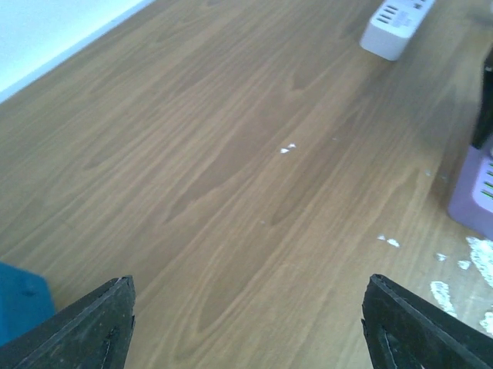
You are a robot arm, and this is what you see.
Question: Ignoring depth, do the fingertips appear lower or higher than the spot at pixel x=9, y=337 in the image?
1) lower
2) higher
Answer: 2

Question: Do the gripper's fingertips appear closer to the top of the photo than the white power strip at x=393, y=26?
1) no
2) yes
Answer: 1

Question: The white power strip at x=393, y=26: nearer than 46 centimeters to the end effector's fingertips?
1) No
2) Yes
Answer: 2

